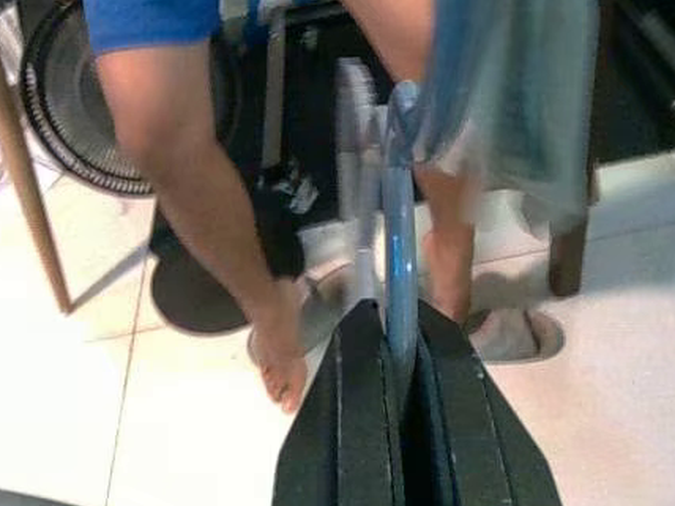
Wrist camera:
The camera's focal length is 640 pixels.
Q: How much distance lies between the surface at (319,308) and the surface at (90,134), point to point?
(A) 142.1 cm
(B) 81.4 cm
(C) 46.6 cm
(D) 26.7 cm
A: C
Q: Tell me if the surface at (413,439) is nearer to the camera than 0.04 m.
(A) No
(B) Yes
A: A
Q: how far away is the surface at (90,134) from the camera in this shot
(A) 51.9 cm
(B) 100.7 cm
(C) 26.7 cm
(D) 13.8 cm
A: B
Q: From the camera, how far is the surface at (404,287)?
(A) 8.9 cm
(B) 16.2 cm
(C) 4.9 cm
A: A
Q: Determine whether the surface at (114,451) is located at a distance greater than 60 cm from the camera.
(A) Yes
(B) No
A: A
